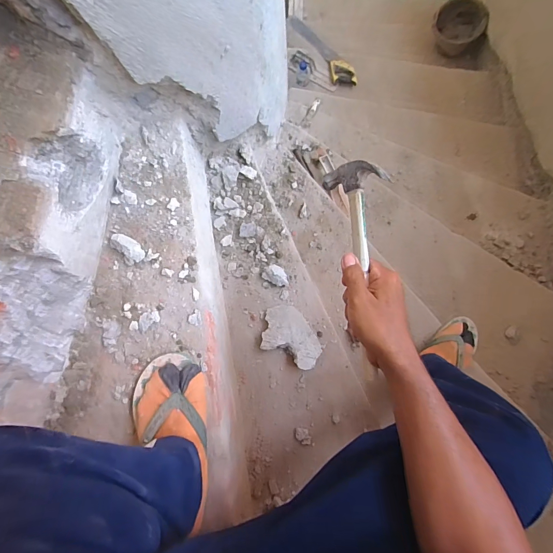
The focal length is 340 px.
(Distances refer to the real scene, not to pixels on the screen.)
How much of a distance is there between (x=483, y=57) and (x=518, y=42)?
0.691 feet

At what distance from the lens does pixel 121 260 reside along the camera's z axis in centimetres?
56.4

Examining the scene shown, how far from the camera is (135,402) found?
0.53 metres

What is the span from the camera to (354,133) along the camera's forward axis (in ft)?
4.17

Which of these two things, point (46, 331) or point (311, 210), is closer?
point (46, 331)

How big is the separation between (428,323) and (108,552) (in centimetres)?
83.4

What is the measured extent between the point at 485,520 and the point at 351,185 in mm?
380

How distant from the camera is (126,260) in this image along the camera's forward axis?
55.1 cm

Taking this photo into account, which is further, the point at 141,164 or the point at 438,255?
the point at 438,255

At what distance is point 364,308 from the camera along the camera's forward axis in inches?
15.44

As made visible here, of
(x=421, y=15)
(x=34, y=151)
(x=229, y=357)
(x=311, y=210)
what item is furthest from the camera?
(x=421, y=15)

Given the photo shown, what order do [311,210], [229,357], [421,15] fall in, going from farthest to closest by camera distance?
[421,15]
[311,210]
[229,357]

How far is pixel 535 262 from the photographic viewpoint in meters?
1.20

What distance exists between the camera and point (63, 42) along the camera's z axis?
41.0 cm

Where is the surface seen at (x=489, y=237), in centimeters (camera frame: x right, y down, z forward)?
(75.9, -13.7, 122.5)

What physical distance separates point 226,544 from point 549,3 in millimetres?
1854

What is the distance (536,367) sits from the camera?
98.8cm

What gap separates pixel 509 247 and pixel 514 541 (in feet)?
3.77

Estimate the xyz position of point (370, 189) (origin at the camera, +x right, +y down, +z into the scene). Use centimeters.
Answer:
(30.4, -28.0, 110.6)

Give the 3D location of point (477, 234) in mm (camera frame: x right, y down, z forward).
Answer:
(723, -152, 1240)

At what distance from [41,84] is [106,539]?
478mm

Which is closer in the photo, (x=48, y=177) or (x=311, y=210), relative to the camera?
(x=48, y=177)

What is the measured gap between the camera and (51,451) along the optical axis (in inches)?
8.49
